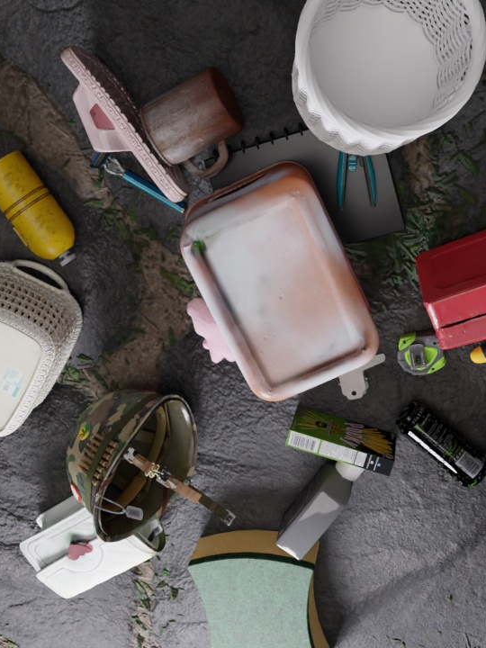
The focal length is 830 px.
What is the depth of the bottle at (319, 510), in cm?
120.3
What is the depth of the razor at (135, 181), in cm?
113.3
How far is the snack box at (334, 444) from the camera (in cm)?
116.4
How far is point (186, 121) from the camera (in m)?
1.006
